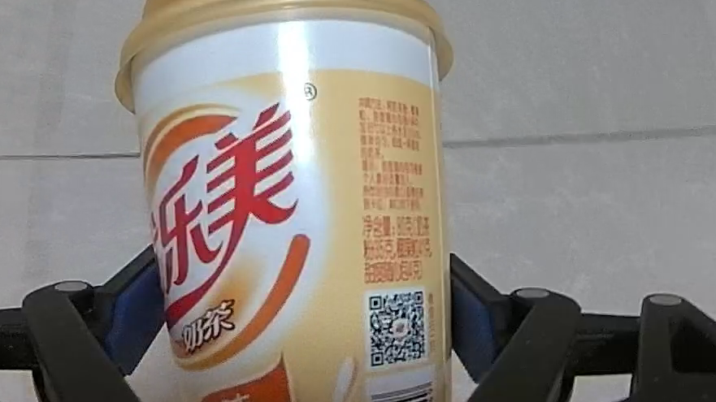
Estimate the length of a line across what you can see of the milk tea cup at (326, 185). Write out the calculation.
Real span: about 6.0 cm
Edge pixels: (144, 184), (443, 186)
Apparent span = sqrt((443 - 144)^2 + (186 - 184)^2) = 299 px
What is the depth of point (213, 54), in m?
0.110
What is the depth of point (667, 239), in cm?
33.1
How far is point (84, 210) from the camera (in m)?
0.316
